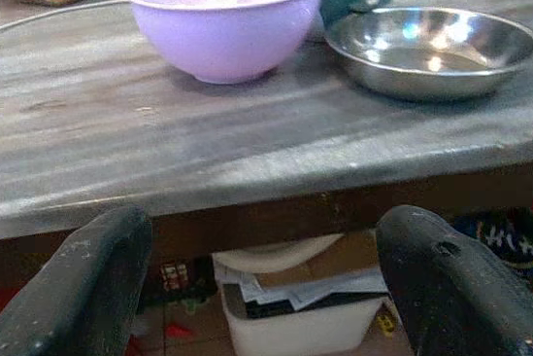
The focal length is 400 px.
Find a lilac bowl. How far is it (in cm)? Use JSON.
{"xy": [225, 22], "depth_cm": 24.1}
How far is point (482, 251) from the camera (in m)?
0.07
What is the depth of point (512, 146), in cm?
22.4
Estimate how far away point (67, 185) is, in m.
0.21
